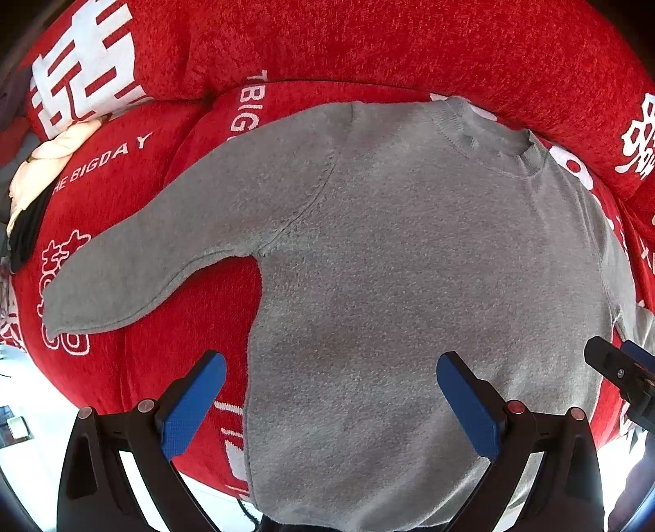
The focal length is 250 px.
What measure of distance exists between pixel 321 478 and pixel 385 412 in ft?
0.264

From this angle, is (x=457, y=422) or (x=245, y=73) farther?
(x=245, y=73)

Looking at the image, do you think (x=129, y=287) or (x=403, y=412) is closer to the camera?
(x=403, y=412)

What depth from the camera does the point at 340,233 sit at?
185mm

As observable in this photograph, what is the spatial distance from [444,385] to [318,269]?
11.6 cm

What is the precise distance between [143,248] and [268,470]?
0.242 m

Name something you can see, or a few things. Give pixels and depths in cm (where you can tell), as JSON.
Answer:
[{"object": "small grey knit sweater", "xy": [389, 254], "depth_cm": 18.3}, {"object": "red sofa cover", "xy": [368, 44]}, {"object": "pale floor", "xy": [25, 409]}]

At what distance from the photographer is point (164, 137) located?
0.818 feet

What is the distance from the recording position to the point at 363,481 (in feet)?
0.503

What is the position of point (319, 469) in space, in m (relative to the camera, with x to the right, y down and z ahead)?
(-0.008, 0.152, 0.158)

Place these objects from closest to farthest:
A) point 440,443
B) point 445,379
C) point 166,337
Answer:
1. point 445,379
2. point 440,443
3. point 166,337

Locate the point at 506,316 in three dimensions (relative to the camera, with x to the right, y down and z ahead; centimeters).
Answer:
(14.8, 3.2, 17.2)

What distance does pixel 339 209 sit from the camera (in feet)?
0.617

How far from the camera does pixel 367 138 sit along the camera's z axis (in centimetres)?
20.1

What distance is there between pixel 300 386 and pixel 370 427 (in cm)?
6.1

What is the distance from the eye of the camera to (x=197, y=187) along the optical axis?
0.209m

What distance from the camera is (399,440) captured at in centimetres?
15.7

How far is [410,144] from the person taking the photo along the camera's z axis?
0.201 m
